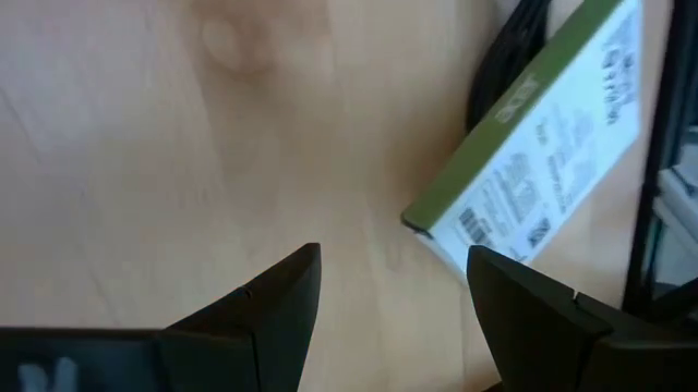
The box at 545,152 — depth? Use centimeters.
12.5

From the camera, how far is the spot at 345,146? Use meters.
0.131

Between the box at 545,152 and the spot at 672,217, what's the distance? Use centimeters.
16.1

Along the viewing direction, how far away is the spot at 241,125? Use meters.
0.115

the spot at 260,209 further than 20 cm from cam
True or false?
False.

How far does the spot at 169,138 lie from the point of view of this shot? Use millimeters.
108

